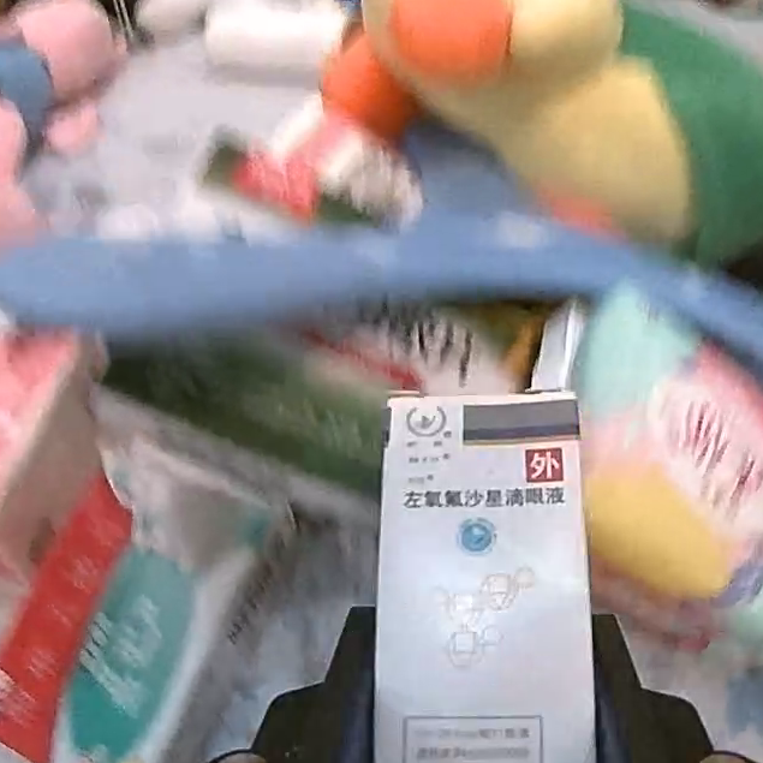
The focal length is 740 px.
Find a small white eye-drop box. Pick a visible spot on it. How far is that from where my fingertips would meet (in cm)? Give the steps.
Where the fingertips would meet: at (473, 636), depth ≈ 13.1 cm
Small white eye-drop box: at (487, 692), depth ≈ 9.3 cm
Ahead = object depth − fingertip depth = 9.3 − 13.1 = -3.8 cm
Right of the fingertips ≈ 0.2 cm
Down from the fingertips ≈ -0.2 cm
Straight-line distance = √(ahead² + right² + down²) = √((-3.8)² + 0.2² + (-0.2)²) = 3.8 cm
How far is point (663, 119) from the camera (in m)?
0.179
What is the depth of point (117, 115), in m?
0.385
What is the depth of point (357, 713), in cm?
8.9
